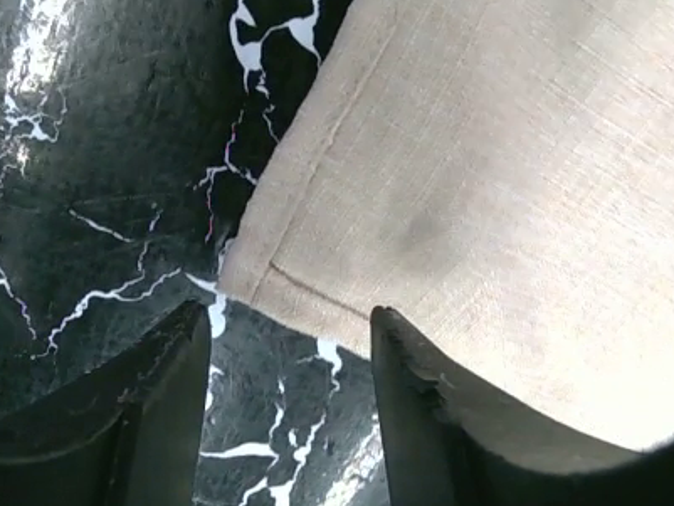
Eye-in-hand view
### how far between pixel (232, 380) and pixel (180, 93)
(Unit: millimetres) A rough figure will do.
80 millimetres.

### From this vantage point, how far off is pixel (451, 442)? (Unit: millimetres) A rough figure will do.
82 millimetres.

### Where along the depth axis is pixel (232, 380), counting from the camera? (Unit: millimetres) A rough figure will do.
179 millimetres.

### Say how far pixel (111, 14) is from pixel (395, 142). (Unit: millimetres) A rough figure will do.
66 millimetres.

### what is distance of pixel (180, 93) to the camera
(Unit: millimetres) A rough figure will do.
138 millimetres.

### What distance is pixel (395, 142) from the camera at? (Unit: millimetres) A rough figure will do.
148 millimetres.

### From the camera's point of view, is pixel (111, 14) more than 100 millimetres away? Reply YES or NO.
YES.

